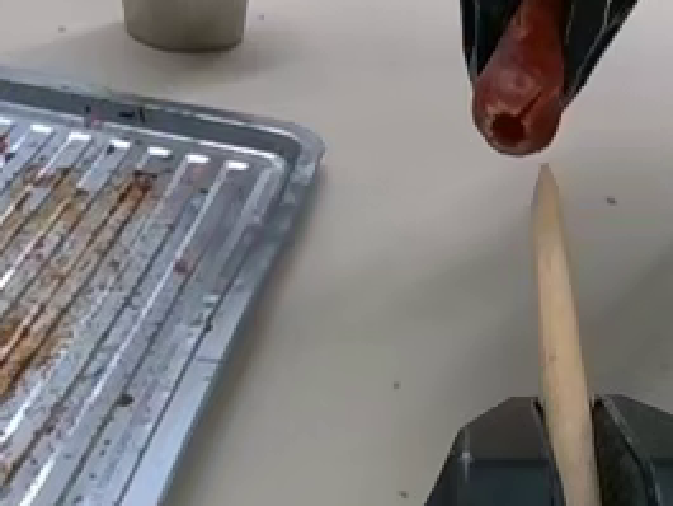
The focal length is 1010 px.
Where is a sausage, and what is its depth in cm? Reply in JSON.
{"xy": [516, 105], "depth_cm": 17.3}
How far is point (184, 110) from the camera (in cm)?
33.9
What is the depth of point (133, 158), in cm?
32.1
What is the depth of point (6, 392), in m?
0.232
